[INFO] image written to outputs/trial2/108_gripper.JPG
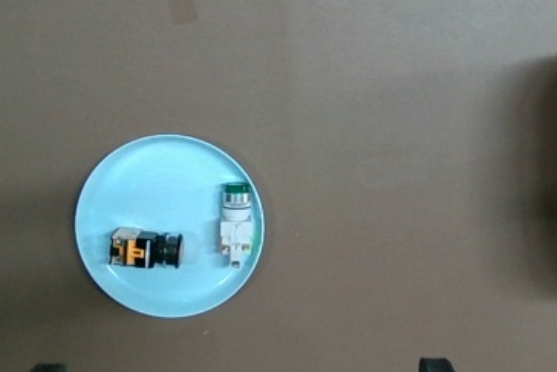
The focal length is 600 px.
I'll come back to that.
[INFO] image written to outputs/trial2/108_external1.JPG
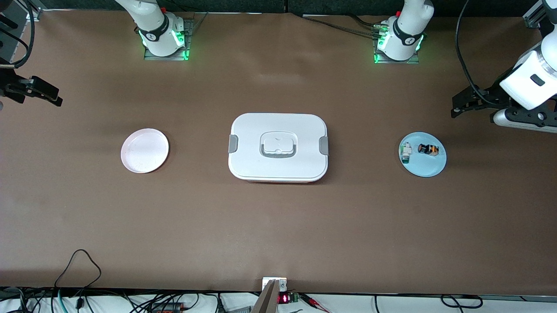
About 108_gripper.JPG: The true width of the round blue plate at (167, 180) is nineteen centimetres.
